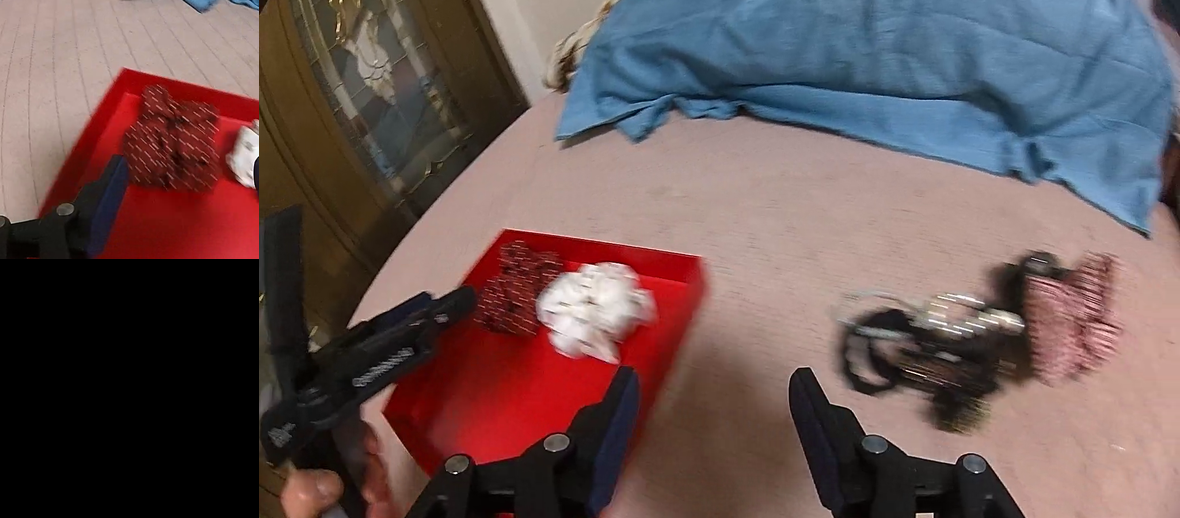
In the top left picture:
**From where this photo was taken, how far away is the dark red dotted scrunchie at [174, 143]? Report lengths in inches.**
The depth is 7.6 inches.

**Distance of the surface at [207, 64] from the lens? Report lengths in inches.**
It's roughly 11.3 inches from the lens.

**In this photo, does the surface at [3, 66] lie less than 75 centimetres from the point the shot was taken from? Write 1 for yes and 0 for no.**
1

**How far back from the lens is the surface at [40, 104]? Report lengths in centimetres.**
Around 26.8 centimetres.

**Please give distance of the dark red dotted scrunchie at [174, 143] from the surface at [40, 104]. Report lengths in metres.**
My estimate is 0.159 metres.

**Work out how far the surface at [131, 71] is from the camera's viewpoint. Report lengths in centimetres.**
Estimated at 23.5 centimetres.

